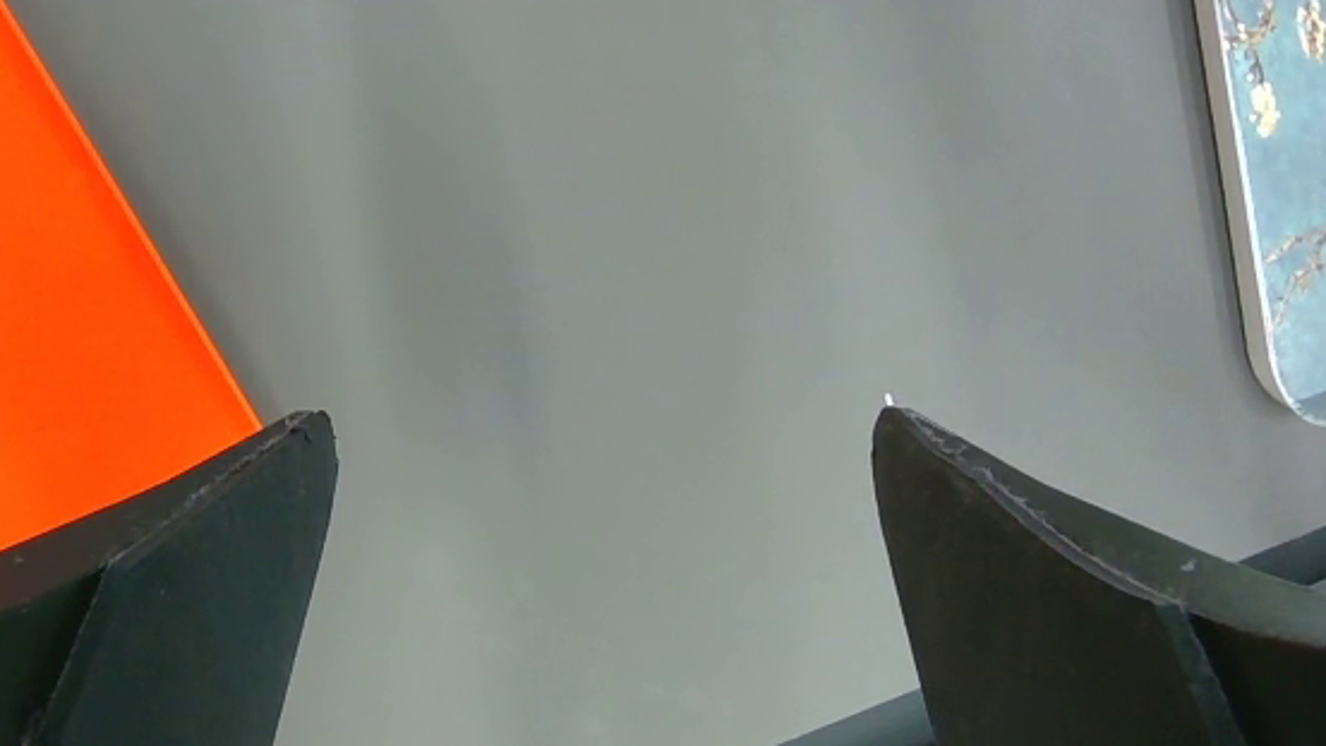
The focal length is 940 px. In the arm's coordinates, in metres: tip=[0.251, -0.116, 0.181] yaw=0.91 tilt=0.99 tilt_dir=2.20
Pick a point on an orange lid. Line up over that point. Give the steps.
Orange lid: pixel (20, 370)
Where the gripper would land: (409, 402)
Gap right in the picture ≈ -0.110 m
Gap up in the picture ≈ 0.011 m
Picture right, in the arm's axes = (cos(yaw), sin(yaw)) = (cos(0.91), sin(0.91)) = (0.614, 0.790)
Picture up, in the arm's axes = (-sin(yaw), cos(yaw)) = (-0.790, 0.614)
Move = gap right × picture right + gap up × picture up = -0.110 × (0.614, 0.790) + 0.011 × (-0.790, 0.614) = (-0.076, -0.080) m
New position = tip + move = (0.251, -0.116) + (-0.076, -0.080) = (0.175, -0.196) m
Distance to move = √((-0.076)² + (-0.080)²) = 0.110 m
Already lined up (within 0.02 m)? 0.110 ≥ 0.02, so no
